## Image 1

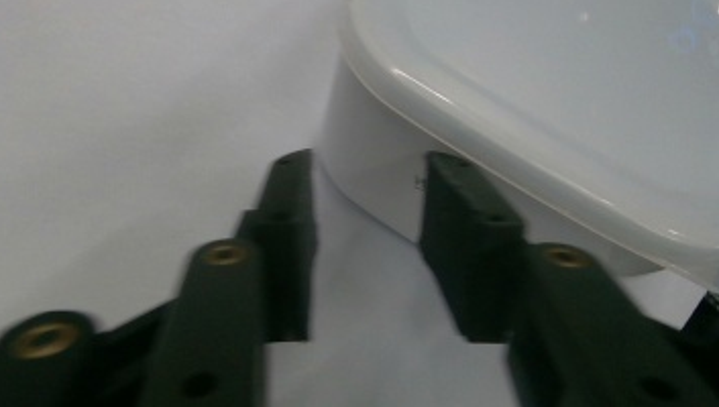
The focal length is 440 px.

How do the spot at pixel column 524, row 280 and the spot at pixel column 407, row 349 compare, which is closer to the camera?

the spot at pixel column 524, row 280

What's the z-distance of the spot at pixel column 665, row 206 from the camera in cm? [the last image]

around 13.1 centimeters

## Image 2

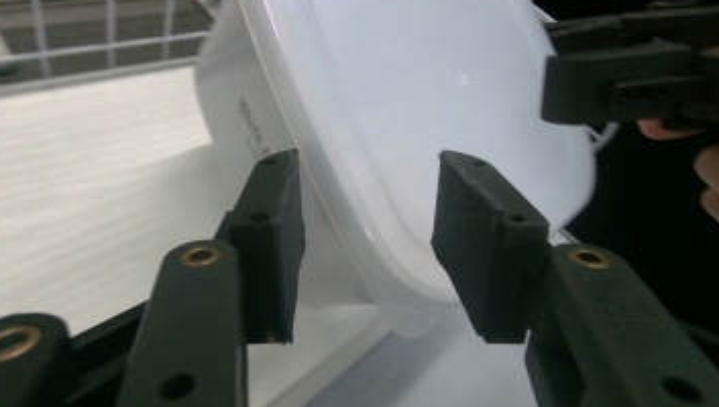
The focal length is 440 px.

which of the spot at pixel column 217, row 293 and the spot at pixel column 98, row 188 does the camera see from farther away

the spot at pixel column 98, row 188

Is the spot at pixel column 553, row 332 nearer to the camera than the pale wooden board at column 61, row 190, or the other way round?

the spot at pixel column 553, row 332

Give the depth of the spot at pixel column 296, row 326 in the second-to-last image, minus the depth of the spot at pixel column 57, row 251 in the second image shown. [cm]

-23.6 centimeters

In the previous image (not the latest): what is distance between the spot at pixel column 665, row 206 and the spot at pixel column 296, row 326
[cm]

around 11.3 centimeters

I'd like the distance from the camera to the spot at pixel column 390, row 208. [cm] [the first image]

around 16.8 centimeters

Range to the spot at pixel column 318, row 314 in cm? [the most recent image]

around 36.2 centimeters

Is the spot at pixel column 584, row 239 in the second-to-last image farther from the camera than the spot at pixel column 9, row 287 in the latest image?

no

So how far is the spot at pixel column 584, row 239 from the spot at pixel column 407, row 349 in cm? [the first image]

around 6.8 centimeters

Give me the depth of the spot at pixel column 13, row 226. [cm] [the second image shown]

around 32.0 centimeters

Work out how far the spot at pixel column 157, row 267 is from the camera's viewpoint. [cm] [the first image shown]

around 14.6 centimeters

